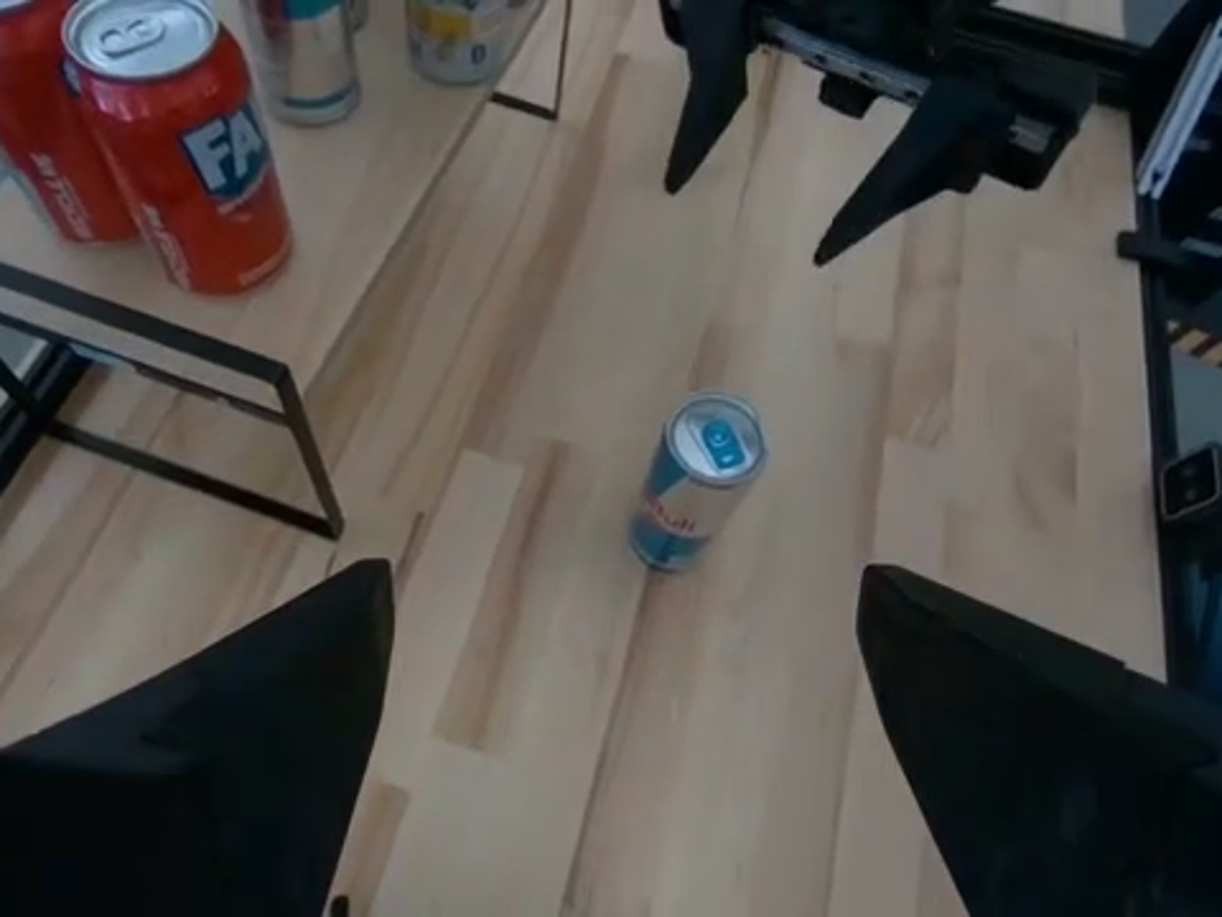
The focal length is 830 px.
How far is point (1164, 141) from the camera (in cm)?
71.0
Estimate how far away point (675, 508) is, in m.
0.430
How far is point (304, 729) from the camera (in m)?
0.075
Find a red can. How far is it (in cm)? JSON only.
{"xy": [151, 49], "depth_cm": 29.3}
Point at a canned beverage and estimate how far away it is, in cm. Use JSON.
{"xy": [474, 54], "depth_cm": 45.9}
